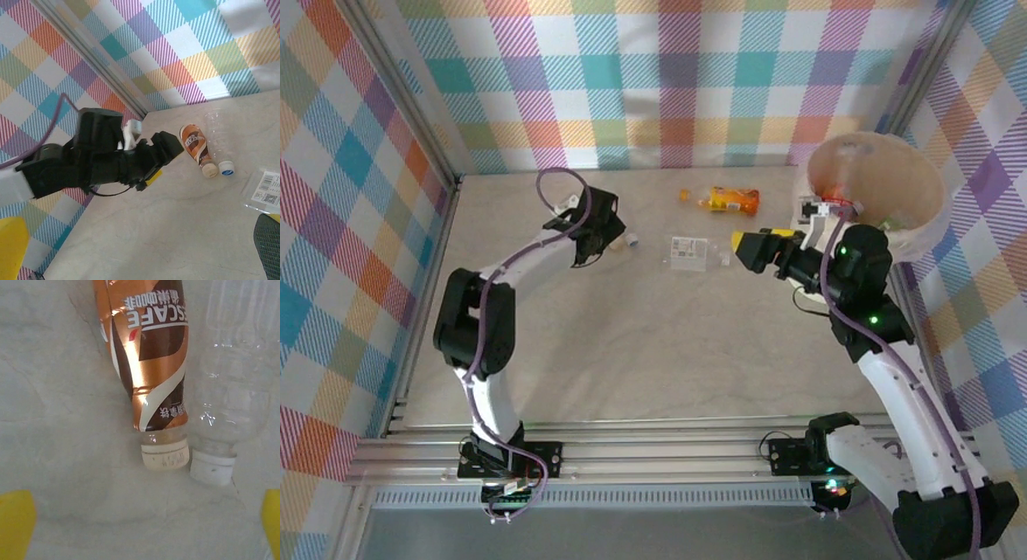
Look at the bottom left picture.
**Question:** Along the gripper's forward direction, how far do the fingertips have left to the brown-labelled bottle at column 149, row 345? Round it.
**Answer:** Approx. 9 cm.

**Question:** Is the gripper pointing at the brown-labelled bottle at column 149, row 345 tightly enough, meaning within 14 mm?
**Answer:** No.

